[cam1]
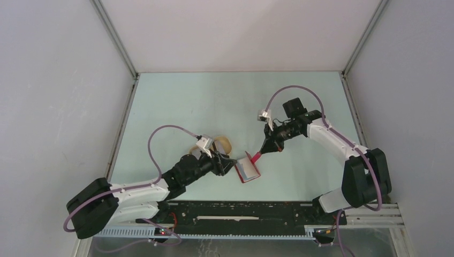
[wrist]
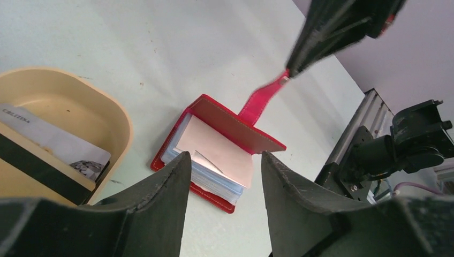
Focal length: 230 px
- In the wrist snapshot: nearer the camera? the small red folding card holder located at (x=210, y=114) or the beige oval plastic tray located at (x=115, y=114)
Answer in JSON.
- {"result": "beige oval plastic tray"}
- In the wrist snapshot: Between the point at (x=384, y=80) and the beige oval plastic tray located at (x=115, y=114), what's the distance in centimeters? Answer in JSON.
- {"result_cm": 69.3}
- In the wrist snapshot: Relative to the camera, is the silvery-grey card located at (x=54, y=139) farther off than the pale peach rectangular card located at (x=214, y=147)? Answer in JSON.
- {"result": false}
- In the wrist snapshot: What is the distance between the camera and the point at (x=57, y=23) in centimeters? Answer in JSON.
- {"result_cm": 24.4}
